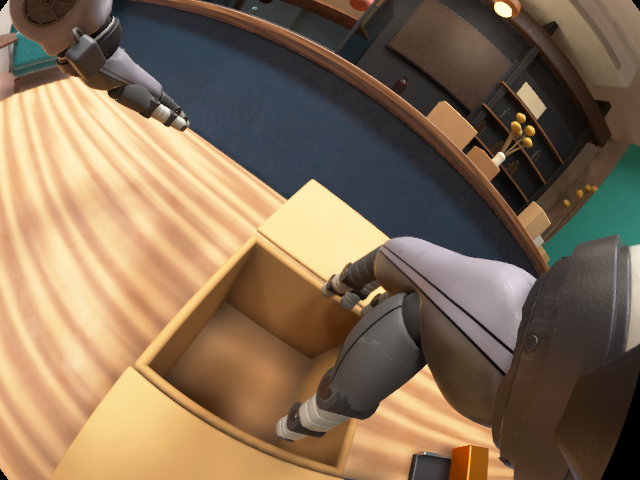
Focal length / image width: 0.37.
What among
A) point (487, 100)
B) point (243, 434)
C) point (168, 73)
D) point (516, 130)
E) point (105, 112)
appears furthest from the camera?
point (487, 100)

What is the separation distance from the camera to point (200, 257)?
0.322m

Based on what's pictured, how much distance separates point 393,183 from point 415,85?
1614 millimetres

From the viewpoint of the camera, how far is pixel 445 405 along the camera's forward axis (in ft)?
1.221

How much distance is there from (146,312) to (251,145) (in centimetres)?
159.1

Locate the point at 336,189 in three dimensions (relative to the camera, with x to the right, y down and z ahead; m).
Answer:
(0.111, -0.341, 1.575)

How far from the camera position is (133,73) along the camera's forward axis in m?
0.134

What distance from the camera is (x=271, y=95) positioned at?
4.421ft

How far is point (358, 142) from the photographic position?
53.65 inches

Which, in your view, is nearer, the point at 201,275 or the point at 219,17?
the point at 201,275

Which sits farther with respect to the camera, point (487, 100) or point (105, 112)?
point (487, 100)

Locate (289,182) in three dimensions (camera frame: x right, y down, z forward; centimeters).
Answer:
(-21.8, -41.2, 165.5)

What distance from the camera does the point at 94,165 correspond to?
0.282m

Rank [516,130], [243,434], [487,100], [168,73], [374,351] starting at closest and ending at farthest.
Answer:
[374,351] → [243,434] → [516,130] → [168,73] → [487,100]

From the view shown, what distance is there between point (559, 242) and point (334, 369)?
3.126 meters

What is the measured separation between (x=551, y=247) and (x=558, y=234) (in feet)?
0.630

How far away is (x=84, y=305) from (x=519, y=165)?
3379mm

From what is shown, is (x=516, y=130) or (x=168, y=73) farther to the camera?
(x=168, y=73)

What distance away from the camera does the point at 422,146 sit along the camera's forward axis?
1248 millimetres

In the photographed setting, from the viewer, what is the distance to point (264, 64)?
123.7 centimetres

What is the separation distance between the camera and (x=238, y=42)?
1176 mm

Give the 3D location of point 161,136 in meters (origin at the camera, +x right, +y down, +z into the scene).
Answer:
(-0.372, -0.243, 0.433)

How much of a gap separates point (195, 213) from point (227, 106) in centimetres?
152.1
